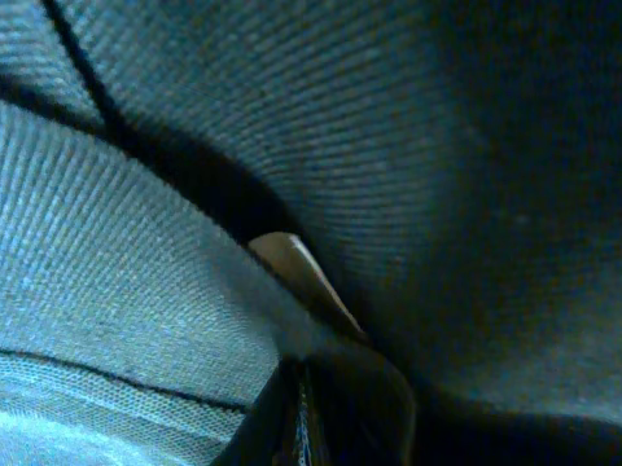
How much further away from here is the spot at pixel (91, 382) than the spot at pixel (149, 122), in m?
0.039 metres
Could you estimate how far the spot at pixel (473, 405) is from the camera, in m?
0.089 metres
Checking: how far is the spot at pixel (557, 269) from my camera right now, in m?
0.071 metres
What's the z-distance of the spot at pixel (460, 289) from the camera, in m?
0.075 metres
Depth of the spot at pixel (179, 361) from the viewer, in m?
0.108 metres
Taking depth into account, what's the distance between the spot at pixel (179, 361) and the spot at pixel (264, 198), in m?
0.054 metres
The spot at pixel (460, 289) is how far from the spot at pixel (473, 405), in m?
0.031 metres
